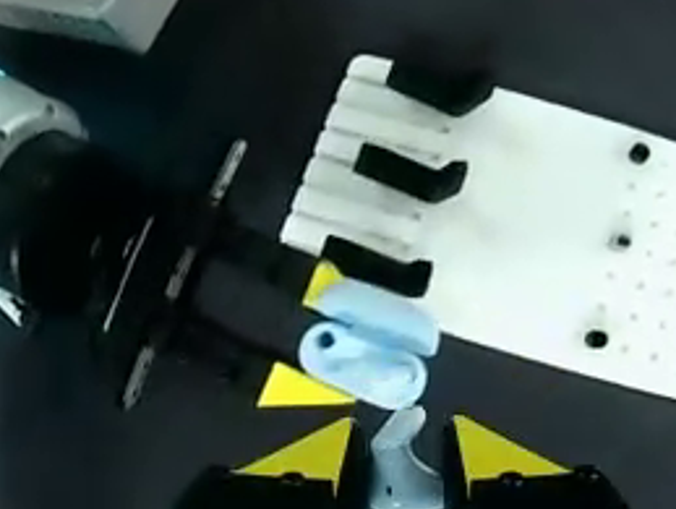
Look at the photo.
> which of point (322, 1) and the small pale earbud at (403, 465) does the camera see from farther away
Point (322, 1) is the more distant one.
> What's the range from the camera to point (458, 405)?
30.4 cm.
> From the camera, how far is point (507, 184)?
31.8 cm.
> For this image, determine the depth of point (518, 291).
The camera is 30.5 cm from point (518, 291).
> From the camera, how far is point (220, 403)?
Point (220, 403) sits about 33.5 cm away.
> Camera distance of point (165, 489)?
The depth is 33.3 cm.
> the depth at point (272, 126)?
Close to 37.0 cm.
